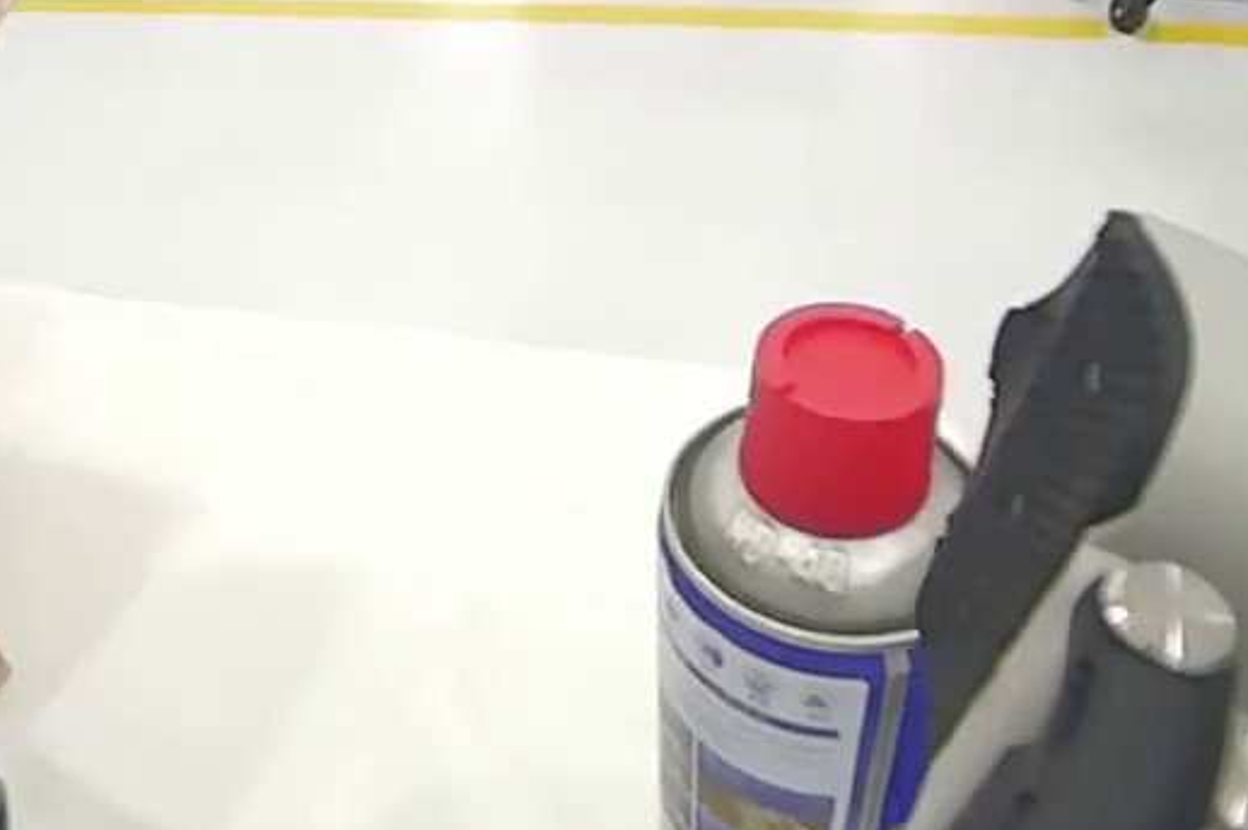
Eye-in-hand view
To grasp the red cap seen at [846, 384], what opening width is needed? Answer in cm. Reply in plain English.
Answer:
Edge to edge, the red cap seen at [846, 384] spans 3.2 centimeters.
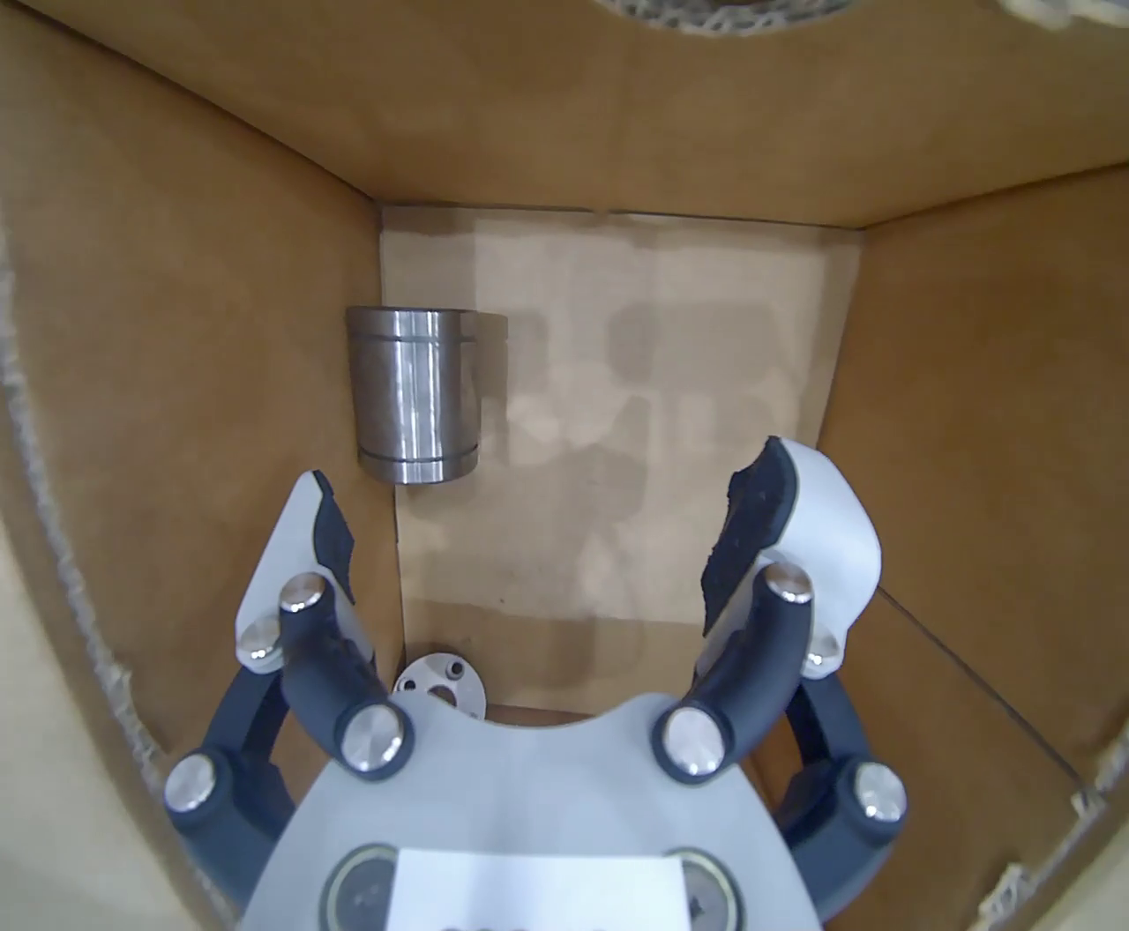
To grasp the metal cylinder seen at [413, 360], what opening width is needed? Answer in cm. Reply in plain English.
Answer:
Edge to edge, the metal cylinder seen at [413, 360] spans 5.0 centimeters.
